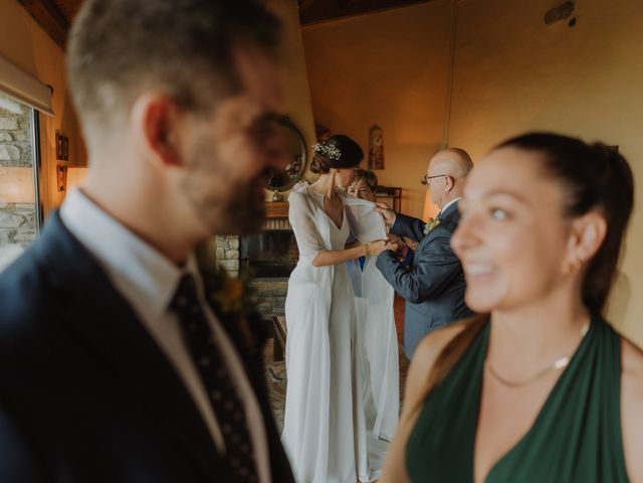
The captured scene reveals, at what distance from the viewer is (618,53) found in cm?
338

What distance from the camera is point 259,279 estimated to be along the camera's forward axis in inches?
234

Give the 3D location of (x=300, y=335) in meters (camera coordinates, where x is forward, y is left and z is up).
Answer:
(2.42, 0.11, -0.52)

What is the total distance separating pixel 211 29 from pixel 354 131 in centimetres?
713

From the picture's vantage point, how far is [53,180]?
3787 millimetres

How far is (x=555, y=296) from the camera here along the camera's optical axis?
0.98 metres

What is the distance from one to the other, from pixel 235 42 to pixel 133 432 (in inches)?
19.6

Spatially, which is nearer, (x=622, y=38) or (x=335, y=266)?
(x=335, y=266)

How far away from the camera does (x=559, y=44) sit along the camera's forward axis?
422 centimetres

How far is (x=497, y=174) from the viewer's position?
3.10 ft

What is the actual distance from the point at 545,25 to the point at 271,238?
413 centimetres

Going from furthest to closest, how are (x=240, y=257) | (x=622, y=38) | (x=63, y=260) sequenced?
1. (x=240, y=257)
2. (x=622, y=38)
3. (x=63, y=260)

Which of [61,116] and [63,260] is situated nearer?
[63,260]

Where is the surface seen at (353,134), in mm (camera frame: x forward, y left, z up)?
(7457, -540, 1825)

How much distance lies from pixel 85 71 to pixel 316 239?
1882mm

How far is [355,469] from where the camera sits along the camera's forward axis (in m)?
2.64

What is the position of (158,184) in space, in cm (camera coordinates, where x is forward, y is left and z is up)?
(58, 22, 8)

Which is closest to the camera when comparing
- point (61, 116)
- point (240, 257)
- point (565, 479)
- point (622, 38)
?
point (565, 479)

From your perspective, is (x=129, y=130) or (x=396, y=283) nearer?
(x=129, y=130)

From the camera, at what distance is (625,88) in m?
3.32

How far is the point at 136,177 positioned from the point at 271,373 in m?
3.68

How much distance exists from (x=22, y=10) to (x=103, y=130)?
11.7ft

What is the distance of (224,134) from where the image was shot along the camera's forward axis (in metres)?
0.57
